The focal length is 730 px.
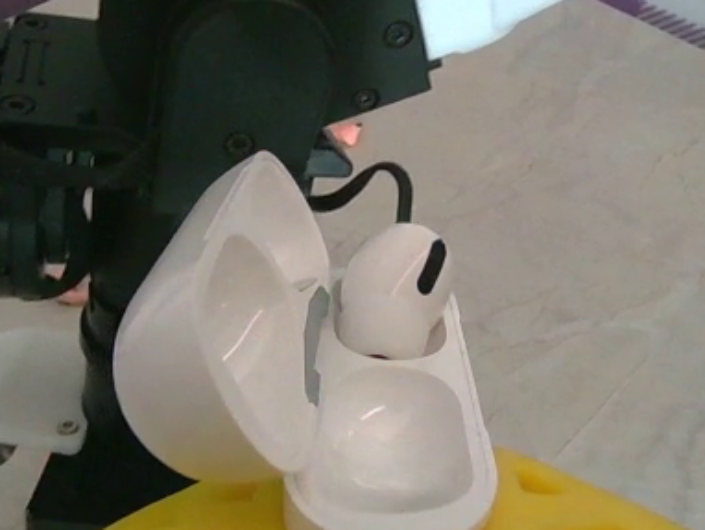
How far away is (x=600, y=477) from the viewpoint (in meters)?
0.375

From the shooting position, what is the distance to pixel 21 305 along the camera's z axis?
1.372ft

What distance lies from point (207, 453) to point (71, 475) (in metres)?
0.184

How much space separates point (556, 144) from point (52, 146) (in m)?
0.473

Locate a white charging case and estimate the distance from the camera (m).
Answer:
(392, 490), 0.071 m

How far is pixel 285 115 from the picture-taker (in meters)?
0.146

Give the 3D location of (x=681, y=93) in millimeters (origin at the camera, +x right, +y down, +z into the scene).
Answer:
(305, -158, 649)

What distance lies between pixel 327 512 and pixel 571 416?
0.361 meters

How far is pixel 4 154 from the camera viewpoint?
0.545 feet

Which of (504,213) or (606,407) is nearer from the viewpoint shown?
(606,407)

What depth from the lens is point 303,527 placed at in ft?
0.219

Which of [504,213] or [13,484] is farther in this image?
[504,213]

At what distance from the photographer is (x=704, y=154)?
0.585 m

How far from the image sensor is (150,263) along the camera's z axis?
197 millimetres

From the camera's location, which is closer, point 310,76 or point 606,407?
point 310,76

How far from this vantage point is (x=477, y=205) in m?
0.514

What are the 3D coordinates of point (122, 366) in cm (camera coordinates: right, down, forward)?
(-2.0, 0.9, 6.5)

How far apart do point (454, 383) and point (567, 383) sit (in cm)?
35.3
